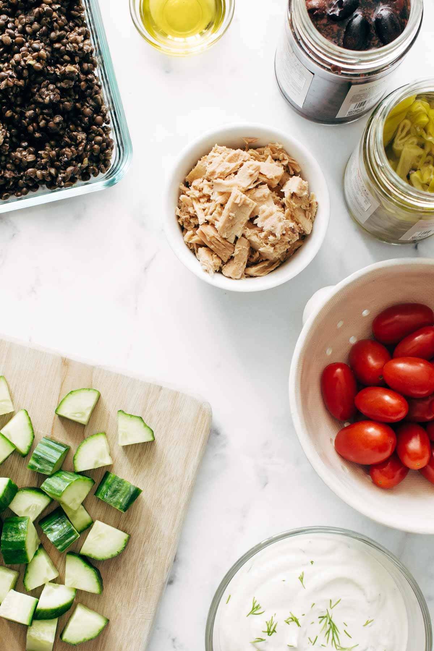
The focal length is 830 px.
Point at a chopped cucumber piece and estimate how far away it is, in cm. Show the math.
Position in the image: (68, 488)
Edges: (42, 484), (89, 490)
Size in pixels = sqrt((89 - 42)^2 + (490 - 484)^2) = 47 px
Real size: about 3.1 cm
Distance from the camera = focal length * real size / size in pixels = 830 * 3.1 / 47 = 54.7 cm
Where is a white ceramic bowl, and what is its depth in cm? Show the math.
Position in the image: (236, 141)
Edges: (214, 130), (284, 282)
Size in pixels = sqrt((284 - 214)^2 + (282 - 130)^2) = 167 px
Real size: about 10.8 cm
Distance from the camera = focal length * real size / size in pixels = 830 * 10.8 / 167 = 53.7 cm
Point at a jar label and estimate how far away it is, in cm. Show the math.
Position in the image: (292, 73)
Edges: (281, 41), (302, 105)
Size in pixels = sqrt((302 - 281)^2 + (105 - 41)^2) = 67 px
Real size: about 4.3 cm
Distance from the camera = focal length * real size / size in pixels = 830 * 4.3 / 67 = 53.3 cm
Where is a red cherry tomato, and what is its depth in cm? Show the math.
Position in the image: (365, 442)
Edges: (334, 443), (395, 441)
Size in pixels = sqrt((395 - 334)^2 + (443 - 441)^2) = 61 px
Real size: about 3.8 cm
Distance from the camera = focal length * real size / size in pixels = 830 * 3.8 / 61 = 51.7 cm
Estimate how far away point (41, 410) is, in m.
0.573
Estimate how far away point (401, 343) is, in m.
0.526
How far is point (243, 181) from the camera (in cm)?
51.9
